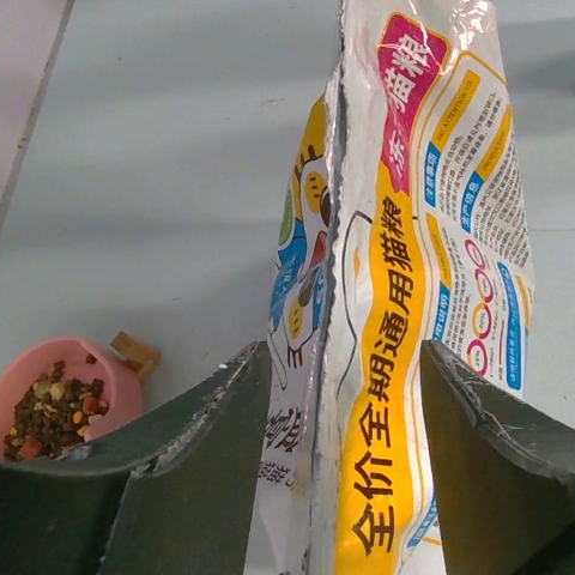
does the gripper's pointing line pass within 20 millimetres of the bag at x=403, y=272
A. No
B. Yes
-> A. No
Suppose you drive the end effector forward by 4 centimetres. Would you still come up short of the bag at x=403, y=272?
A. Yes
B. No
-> A. Yes
